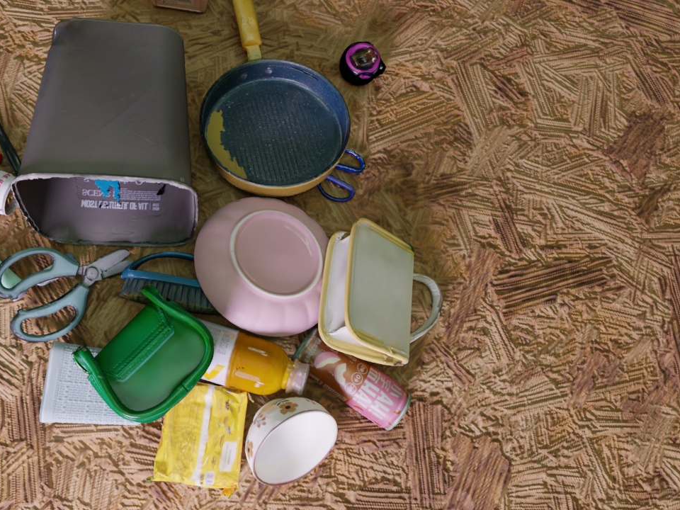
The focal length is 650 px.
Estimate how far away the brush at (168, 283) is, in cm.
81.1
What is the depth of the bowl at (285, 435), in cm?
77.3
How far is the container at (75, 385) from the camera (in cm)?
76.0
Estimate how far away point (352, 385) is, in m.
0.780
